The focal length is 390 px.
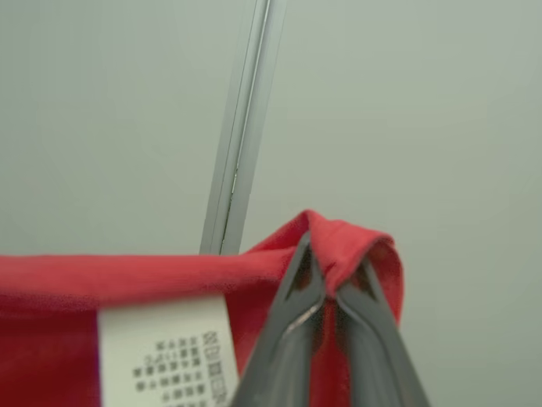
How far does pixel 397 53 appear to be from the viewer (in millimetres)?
670

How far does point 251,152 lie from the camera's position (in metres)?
0.711

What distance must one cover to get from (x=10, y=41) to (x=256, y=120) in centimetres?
47.4

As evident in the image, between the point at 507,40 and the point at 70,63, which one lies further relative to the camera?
the point at 70,63

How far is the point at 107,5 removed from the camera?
75.2 centimetres

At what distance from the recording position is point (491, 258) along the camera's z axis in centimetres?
63.8

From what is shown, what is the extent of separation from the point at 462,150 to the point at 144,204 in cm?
58.9

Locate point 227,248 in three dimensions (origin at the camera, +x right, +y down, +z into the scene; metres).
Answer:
(-0.079, 0.082, 0.720)

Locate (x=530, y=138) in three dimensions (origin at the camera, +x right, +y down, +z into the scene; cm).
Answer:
(46.9, -12.0, 62.8)

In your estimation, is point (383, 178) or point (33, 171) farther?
point (33, 171)

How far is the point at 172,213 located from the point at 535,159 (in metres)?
0.672

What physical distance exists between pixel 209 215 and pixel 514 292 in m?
0.580

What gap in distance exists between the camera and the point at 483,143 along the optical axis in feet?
2.110

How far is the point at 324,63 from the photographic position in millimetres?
692

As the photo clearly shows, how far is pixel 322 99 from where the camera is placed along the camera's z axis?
691 millimetres

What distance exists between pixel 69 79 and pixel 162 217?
300 millimetres

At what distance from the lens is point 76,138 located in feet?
2.487

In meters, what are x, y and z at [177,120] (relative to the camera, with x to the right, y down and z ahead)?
(-0.168, -0.152, 0.737)

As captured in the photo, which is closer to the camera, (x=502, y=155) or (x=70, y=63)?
(x=502, y=155)

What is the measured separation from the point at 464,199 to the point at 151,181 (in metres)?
0.572

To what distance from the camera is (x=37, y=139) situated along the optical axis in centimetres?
76.7
